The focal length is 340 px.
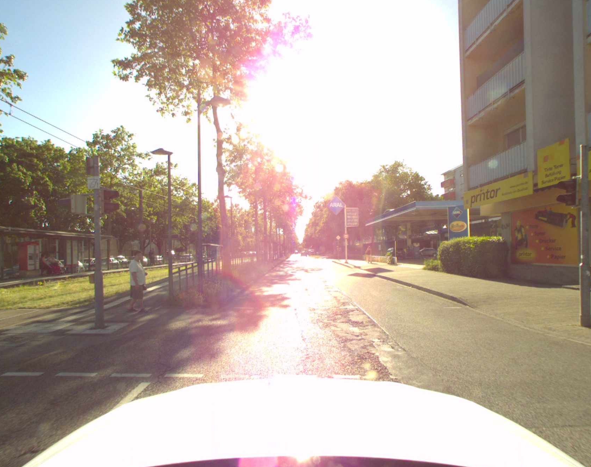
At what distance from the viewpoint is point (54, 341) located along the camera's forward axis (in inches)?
227

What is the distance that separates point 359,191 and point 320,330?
6058cm

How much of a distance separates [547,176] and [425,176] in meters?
60.8

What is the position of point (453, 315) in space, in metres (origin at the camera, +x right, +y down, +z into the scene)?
(3.68, 1.89, 7.90)

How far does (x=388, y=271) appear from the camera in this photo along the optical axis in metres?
22.5

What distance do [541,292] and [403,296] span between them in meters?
3.92

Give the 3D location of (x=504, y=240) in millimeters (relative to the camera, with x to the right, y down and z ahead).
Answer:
(9260, 332, 15183)

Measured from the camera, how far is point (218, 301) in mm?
9742

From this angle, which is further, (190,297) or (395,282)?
(395,282)

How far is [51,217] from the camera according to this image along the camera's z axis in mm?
36106

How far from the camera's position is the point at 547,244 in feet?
42.2

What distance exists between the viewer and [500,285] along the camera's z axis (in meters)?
12.0

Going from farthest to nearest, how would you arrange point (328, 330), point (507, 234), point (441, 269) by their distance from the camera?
point (441, 269), point (507, 234), point (328, 330)

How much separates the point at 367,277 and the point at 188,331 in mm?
13594

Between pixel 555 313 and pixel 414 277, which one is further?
pixel 414 277

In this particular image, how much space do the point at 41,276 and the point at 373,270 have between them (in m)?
20.2

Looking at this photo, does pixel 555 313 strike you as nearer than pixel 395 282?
Yes

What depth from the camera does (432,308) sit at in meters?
8.86

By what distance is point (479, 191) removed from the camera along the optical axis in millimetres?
14271

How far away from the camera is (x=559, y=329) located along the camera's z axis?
649cm

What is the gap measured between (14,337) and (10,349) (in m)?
0.81

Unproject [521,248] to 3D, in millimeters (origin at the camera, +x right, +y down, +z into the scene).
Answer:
(9378, 613, 14222)

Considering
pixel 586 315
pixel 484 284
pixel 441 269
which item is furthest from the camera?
pixel 441 269
